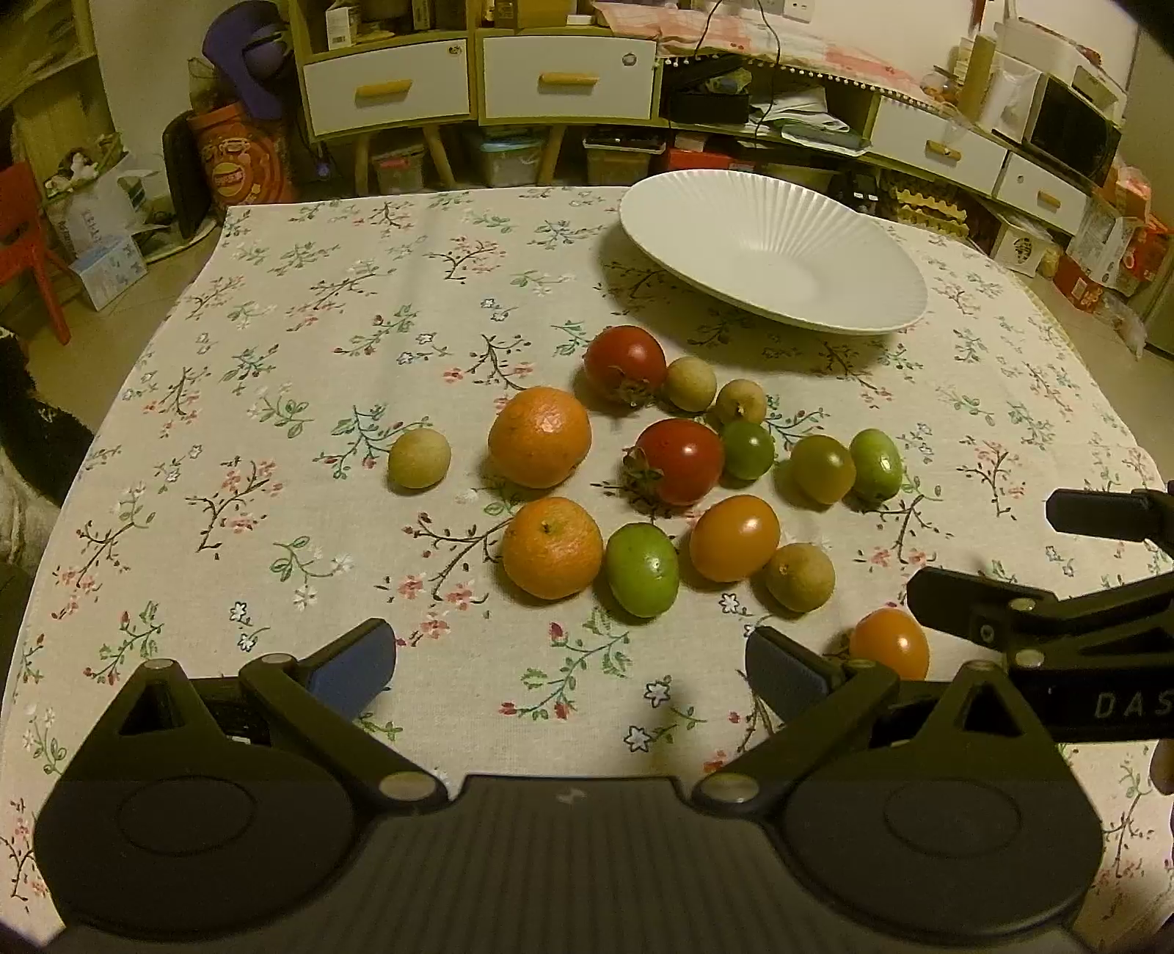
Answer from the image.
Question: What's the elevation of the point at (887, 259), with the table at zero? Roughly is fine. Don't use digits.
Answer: three centimetres

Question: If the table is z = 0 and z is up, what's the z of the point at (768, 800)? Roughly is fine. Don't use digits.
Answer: twelve centimetres

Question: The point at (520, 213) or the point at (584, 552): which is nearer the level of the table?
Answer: the point at (520, 213)

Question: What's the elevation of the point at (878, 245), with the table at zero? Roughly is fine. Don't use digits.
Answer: three centimetres

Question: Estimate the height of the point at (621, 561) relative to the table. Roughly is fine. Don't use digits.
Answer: two centimetres

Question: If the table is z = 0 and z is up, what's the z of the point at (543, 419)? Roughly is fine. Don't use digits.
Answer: three centimetres

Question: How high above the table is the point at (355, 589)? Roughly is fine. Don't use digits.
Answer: zero centimetres

